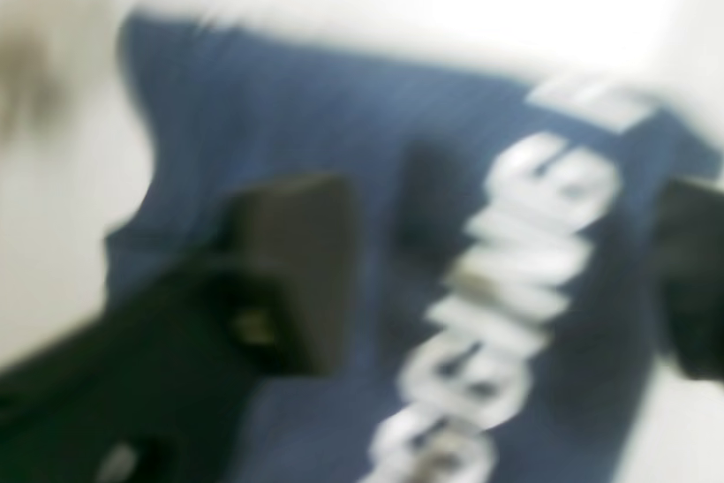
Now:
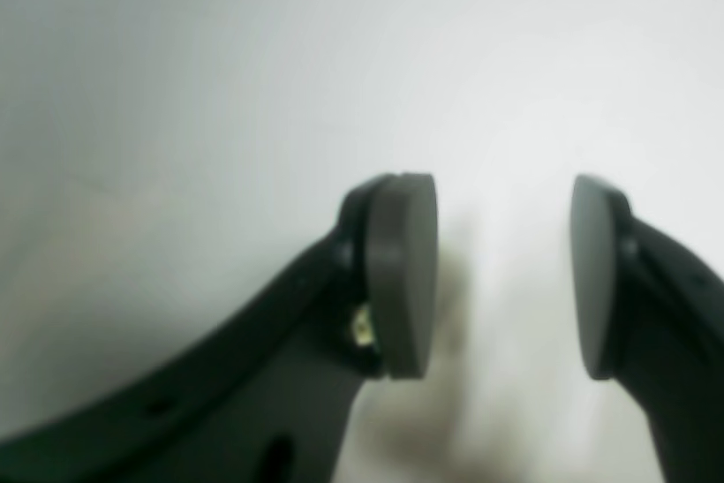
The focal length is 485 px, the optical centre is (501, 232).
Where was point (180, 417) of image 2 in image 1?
on the gripper
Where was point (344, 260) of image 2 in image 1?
on the gripper
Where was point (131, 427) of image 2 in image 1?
on the gripper
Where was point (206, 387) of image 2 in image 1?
on the gripper
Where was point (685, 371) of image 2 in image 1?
on the gripper
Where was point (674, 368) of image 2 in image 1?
on the gripper
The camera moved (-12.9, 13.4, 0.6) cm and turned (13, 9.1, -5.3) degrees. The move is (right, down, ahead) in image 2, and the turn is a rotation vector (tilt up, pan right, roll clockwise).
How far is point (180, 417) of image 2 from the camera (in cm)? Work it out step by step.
Same point in image 1: it moves with the camera, so can't triangulate
Estimated depth ~ 5.2 cm
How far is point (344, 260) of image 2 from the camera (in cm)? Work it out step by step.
Same point in image 1: it moves with the camera, so can't triangulate
Estimated depth ~ 8.6 cm
